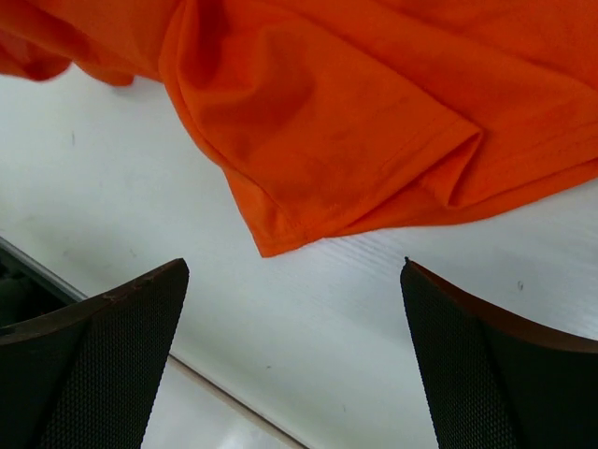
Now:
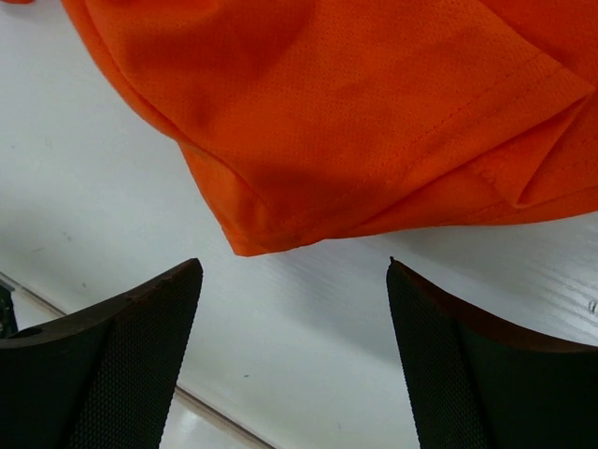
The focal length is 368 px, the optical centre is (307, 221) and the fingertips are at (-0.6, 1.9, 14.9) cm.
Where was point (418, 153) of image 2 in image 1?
[383, 175]
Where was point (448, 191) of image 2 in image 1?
[407, 200]
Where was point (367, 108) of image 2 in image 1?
[349, 147]
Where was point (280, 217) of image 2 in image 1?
[293, 222]
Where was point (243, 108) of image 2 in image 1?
[270, 146]
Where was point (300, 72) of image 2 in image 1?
[305, 125]
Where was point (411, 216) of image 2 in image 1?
[383, 220]
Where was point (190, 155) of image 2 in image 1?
[232, 180]
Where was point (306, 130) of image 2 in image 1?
[309, 161]
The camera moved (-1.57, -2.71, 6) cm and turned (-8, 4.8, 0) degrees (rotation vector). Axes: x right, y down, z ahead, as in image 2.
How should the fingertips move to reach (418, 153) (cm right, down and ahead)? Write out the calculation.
Same point in image 1: (383, 175)
Lens distortion: small
Corrected for the turn = (383, 175) rotated by (8, -4.8, 0) degrees = (353, 123)
Shift in x = 353 - 418 = -65 px
Pixels from centre = 353 - 307 = 46 px
Depth = (focal length · move right - pixels from centre · move ahead) / shift = (368 · (-1.57) - 46 · 6) / (-65) = (-577.76 - 276) / (-65) = -853.76 / (-65) = 13.1 cm
Right of the camera = (x - centre x) · depth / focal length = (418 - 307) · 13.1 / 368 = 4.0 cm
Down from the camera = (y - centre y) · depth / focal length = (153 - 221) · 13.1 / 368 = -2.4 cm
From the fingertips = (right, down, depth) - fingertips = (4.0, -2.4, 13.1) - (-0.6, 1.9, 14.9) = (4.6, -4.3, -1.8) cm
Between the fingers? no
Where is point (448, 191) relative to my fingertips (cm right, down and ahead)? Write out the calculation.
Same point in image 1: (407, 200)
Lens distortion: small
Corrected for the turn = (407, 200) rotated by (8, -4.8, 0) degrees = (376, 149)
Shift in x = 376 - 448 = -72 px
Pixels from centre = 376 - 307 = 69 px
Depth = (focal length · move right - pixels from centre · move ahead) / shift = (368 · (-1.57) - 69 · 6) / (-72) = (-577.76 - 414) / (-72) = -991.76 / (-72) = 13.8 cm
Right of the camera = (x - centre x) · depth / focal length = (448 - 307) · 13.8 / 368 = 5.3 cm
Down from the camera = (y - centre y) · depth / focal length = (191 - 221) · 13.8 / 368 = -1.1 cm
From the fingertips = (right, down, depth) - fingertips = (5.3, -1.1, 13.8) - (-0.6, 1.9, 14.9) = (5.9, -3.0, -1.1) cm
Between the fingers? no
